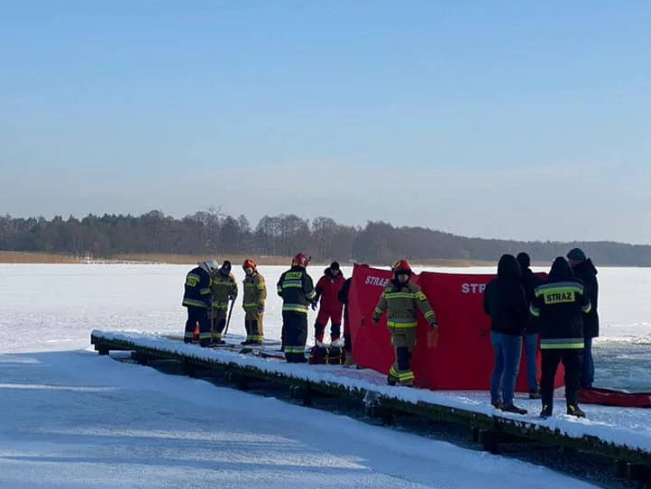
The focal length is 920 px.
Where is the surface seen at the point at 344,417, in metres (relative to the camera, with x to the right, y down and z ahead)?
(0.21, 1.87, 9.92)

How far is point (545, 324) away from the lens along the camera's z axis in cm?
766

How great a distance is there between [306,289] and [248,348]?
1857 millimetres

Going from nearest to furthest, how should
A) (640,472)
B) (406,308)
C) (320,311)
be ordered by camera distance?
(640,472) < (406,308) < (320,311)

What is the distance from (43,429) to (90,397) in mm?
2332

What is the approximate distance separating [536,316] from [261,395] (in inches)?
194

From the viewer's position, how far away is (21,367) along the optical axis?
13.6 meters

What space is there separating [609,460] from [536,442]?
0.85m

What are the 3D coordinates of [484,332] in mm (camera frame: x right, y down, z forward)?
(1670, 924, 9642)

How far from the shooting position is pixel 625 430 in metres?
6.77

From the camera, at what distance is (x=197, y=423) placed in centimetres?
931

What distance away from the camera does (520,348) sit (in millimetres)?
8370

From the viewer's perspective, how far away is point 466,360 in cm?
975

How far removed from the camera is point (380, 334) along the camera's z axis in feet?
36.0

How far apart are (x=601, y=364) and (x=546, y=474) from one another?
7.59 meters

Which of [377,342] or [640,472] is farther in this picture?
[377,342]

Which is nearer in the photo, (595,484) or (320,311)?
(595,484)

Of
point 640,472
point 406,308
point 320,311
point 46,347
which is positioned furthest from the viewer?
point 46,347

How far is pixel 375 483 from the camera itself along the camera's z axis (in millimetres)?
6764

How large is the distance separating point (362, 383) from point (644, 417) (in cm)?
290

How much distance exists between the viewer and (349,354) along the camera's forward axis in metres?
11.8

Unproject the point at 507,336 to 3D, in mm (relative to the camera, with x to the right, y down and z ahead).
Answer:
(1637, 834, 8283)

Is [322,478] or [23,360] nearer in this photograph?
[322,478]
